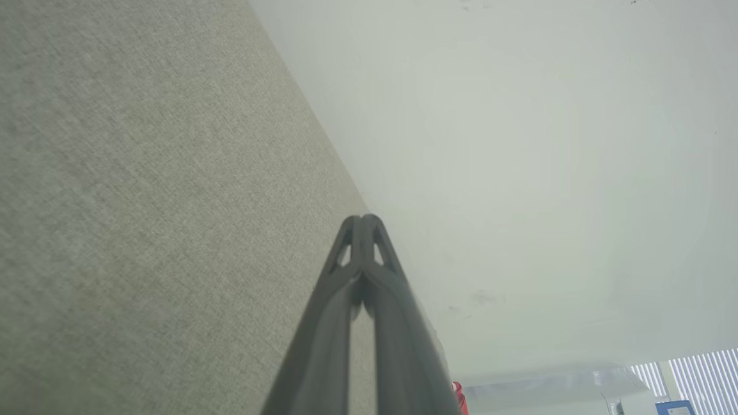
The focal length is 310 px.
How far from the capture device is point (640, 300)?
0.816 meters

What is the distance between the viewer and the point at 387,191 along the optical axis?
697 millimetres

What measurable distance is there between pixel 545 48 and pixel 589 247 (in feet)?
1.605

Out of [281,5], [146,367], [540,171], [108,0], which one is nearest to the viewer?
[146,367]

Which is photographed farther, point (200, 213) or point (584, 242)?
point (584, 242)

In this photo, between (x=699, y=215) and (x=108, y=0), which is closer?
(x=108, y=0)

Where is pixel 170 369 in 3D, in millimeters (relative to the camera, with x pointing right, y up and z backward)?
(-96, -78, -149)

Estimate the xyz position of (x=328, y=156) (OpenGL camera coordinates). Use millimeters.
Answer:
(-47, 60, -364)

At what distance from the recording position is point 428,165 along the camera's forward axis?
0.651 metres

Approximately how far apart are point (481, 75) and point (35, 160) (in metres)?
0.574

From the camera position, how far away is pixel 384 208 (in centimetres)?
72.4

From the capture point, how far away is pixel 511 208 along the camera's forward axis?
0.691m

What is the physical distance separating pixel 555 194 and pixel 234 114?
65.9 cm

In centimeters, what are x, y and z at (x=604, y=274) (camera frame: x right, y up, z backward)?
(60.5, -17.3, -77.6)

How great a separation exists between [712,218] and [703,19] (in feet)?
1.488

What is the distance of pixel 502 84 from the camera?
542 mm

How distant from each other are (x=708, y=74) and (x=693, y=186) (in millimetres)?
243

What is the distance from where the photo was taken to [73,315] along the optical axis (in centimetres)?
12.0

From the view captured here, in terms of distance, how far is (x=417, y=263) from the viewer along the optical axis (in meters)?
0.817

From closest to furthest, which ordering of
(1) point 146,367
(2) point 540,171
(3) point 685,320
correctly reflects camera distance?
(1) point 146,367, (2) point 540,171, (3) point 685,320

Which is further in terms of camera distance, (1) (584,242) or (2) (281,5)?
(1) (584,242)

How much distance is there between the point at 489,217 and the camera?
0.710m

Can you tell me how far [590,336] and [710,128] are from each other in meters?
0.664
